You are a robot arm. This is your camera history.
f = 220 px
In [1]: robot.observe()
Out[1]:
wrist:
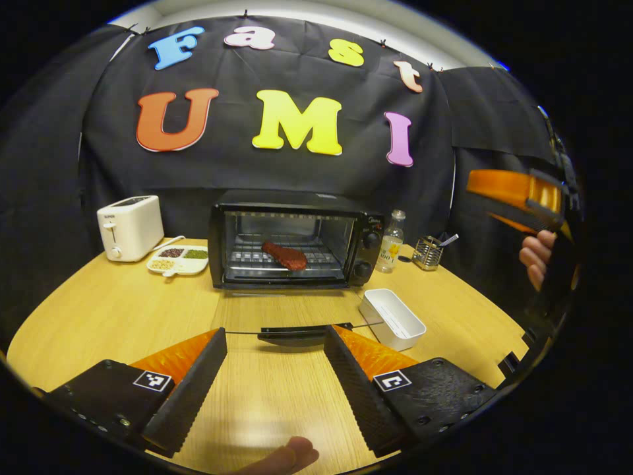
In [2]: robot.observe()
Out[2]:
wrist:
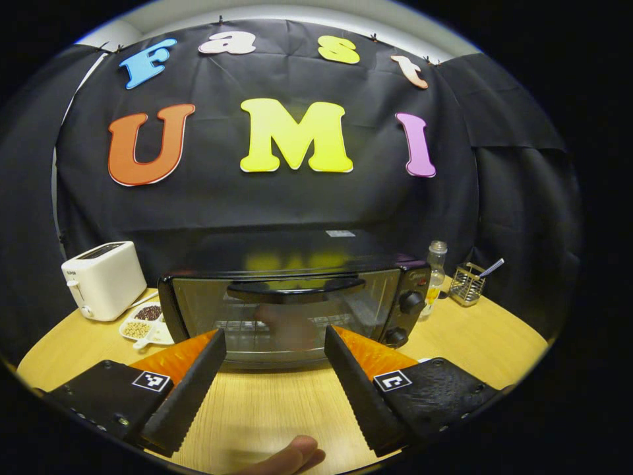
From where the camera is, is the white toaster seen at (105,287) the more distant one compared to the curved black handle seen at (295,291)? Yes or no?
yes

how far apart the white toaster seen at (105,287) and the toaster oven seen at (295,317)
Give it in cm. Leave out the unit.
40.0

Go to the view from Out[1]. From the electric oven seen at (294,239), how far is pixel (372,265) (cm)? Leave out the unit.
24.2

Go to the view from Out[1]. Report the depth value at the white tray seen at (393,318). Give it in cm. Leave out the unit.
36.7

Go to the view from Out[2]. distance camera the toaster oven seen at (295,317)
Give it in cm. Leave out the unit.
22.2

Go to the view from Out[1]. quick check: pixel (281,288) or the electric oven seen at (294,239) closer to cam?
pixel (281,288)

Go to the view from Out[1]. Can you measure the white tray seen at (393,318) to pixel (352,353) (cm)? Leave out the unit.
31.2

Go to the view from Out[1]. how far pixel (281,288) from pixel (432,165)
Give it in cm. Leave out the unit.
94.9

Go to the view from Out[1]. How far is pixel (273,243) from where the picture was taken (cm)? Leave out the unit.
54.6

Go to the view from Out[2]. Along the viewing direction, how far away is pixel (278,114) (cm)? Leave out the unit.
53.2

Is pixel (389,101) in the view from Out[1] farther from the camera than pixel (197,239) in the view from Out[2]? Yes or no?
yes

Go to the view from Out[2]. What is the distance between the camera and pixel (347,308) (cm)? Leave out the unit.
23.4

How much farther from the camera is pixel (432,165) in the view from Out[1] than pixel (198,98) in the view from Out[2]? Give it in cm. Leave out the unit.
42.0

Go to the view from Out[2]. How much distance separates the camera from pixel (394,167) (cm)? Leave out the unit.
65.0

